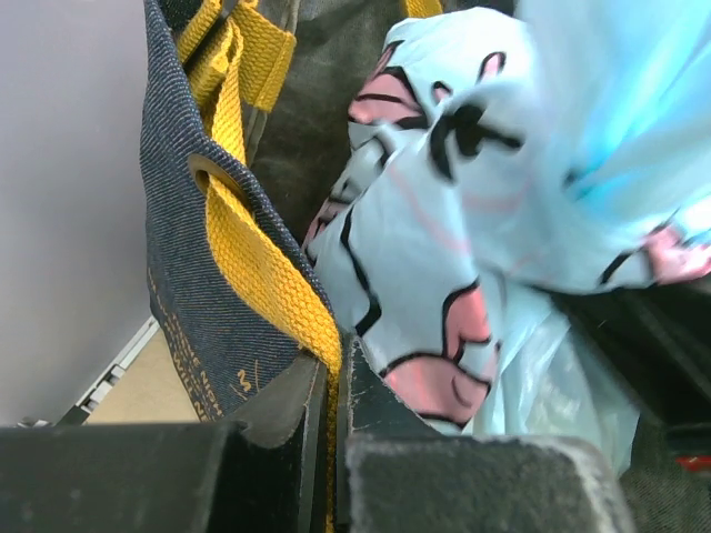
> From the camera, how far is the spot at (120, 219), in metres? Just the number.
0.365
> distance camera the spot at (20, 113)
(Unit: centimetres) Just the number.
24.5
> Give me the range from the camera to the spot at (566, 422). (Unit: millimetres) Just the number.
145
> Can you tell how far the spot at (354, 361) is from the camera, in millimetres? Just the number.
113
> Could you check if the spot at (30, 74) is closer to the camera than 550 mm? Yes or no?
yes
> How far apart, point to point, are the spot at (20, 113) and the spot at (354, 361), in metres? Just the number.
0.260
